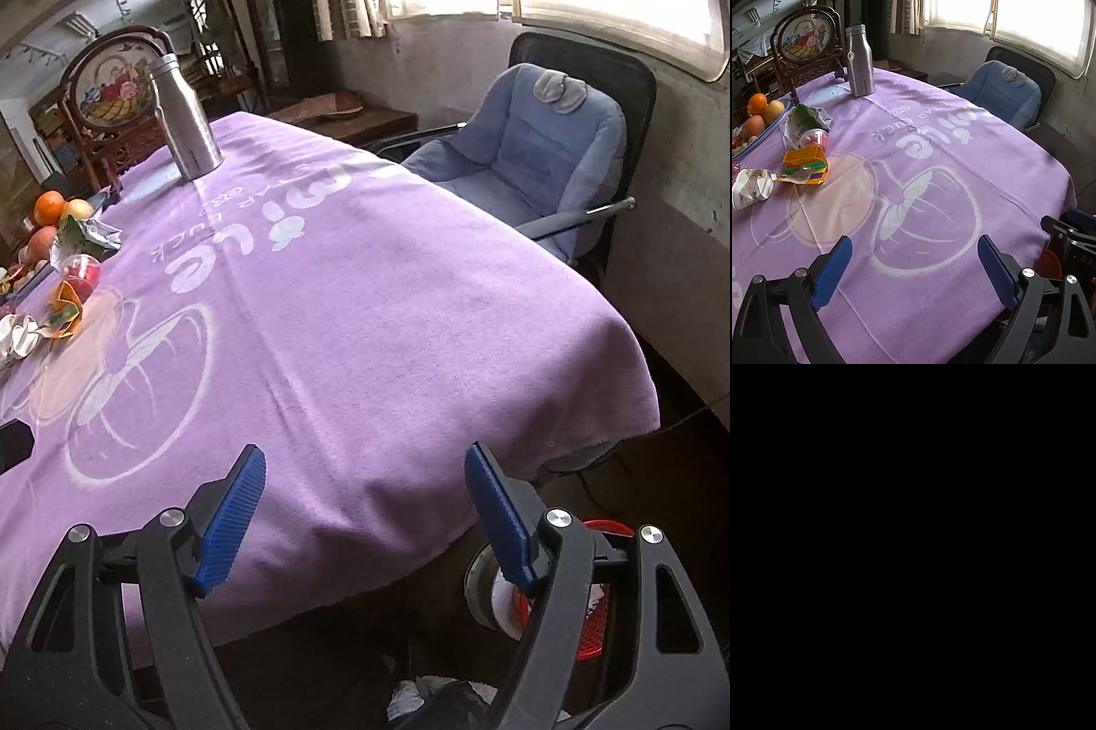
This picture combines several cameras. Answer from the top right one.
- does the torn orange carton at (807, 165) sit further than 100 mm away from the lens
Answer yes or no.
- Yes.
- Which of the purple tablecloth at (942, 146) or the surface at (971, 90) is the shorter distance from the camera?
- Between the purple tablecloth at (942, 146) and the surface at (971, 90), the one more in the foreground is the purple tablecloth at (942, 146).
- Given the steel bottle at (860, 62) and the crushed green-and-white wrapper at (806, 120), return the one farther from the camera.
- Looking at the steel bottle at (860, 62) and the crushed green-and-white wrapper at (806, 120), the one further back is the steel bottle.
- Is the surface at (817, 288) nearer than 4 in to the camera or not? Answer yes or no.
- Yes.
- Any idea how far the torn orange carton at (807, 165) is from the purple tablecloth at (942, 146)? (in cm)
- The Euclidean distance from the torn orange carton at (807, 165) to the purple tablecloth at (942, 146) measures 23.0 cm.
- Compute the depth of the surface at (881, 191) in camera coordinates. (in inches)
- From the viewpoint of this photo, the surface at (881, 191) is 9.0 in away.
